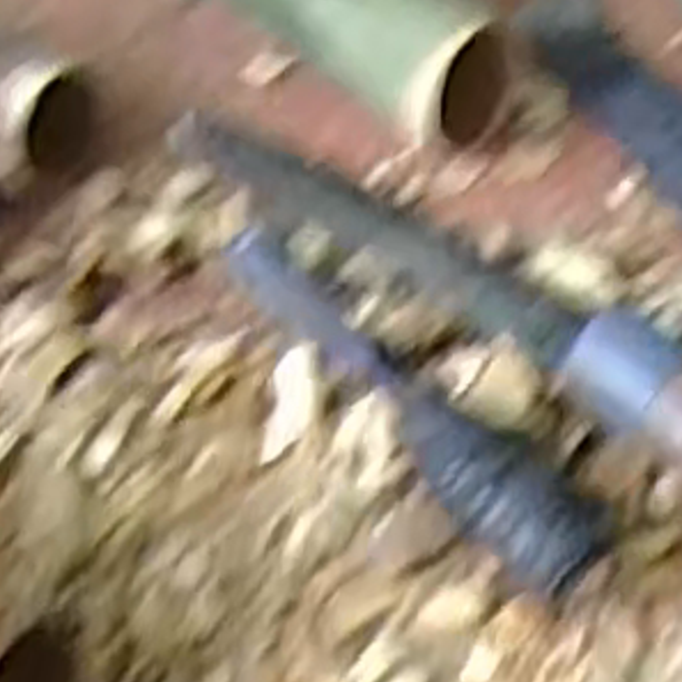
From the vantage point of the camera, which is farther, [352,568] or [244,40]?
[244,40]

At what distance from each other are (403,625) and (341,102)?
228mm

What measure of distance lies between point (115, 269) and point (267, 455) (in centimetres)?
10.4

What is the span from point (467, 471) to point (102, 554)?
13.0 cm

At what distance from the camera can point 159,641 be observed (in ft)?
1.677

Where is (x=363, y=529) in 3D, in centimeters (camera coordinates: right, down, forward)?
(0.8, 6.3, 52.3)

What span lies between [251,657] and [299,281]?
0.146 m

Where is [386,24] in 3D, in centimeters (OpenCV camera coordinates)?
(1.7, -11.9, 57.9)

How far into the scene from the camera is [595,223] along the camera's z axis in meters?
0.587

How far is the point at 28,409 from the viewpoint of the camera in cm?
55.8

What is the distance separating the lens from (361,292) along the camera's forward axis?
0.567m

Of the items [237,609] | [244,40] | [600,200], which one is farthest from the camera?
[244,40]

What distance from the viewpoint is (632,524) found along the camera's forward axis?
1.688ft

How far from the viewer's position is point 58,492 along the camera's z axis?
0.546 meters

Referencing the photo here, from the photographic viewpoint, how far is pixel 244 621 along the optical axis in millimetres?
506

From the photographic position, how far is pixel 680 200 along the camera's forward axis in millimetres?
582

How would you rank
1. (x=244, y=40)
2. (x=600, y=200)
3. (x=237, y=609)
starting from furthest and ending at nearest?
1. (x=244, y=40)
2. (x=600, y=200)
3. (x=237, y=609)

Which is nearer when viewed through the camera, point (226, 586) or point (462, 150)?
point (226, 586)

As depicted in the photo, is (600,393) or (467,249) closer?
(600,393)

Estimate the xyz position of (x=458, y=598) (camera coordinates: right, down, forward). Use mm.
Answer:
(38, 83, 500)

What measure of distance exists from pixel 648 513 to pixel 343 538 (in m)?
0.102

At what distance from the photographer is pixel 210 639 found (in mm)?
505

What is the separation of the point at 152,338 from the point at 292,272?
57mm
